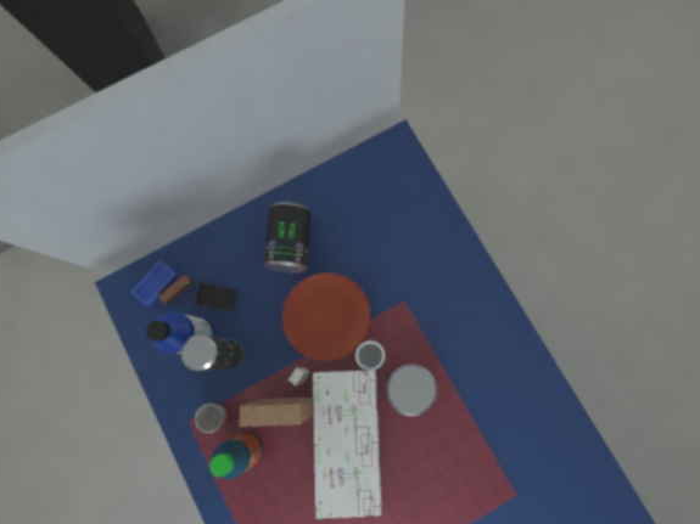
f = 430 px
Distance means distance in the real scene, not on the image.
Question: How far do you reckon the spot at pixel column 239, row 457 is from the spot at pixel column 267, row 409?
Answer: approximately 4 inches

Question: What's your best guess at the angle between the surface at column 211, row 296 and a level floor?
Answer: approximately 0 degrees

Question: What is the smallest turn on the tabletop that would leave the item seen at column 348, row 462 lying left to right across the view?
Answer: approximately 88 degrees

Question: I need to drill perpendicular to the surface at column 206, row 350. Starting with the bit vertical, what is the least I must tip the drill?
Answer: approximately 2 degrees

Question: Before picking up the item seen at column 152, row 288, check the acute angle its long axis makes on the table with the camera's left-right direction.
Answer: approximately 49 degrees

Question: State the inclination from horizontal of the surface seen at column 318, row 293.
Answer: approximately 2 degrees

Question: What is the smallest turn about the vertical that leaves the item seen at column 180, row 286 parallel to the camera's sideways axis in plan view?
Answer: approximately 42 degrees

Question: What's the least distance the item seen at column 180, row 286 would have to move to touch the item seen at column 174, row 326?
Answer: approximately 2 inches

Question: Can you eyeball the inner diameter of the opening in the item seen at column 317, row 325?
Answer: approximately 6 inches

